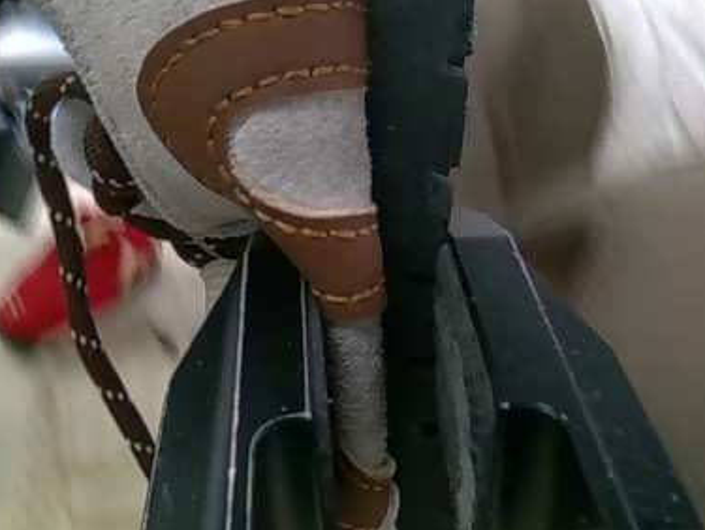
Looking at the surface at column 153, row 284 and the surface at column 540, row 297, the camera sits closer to the surface at column 540, row 297.
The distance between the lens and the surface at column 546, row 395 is 6.4 centimetres.
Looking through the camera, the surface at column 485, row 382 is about 6.6 centimetres away.
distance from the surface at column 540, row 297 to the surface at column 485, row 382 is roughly 1.3 centimetres
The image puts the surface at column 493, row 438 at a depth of 6.4 centimetres.
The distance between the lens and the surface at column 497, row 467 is 6.5 centimetres.
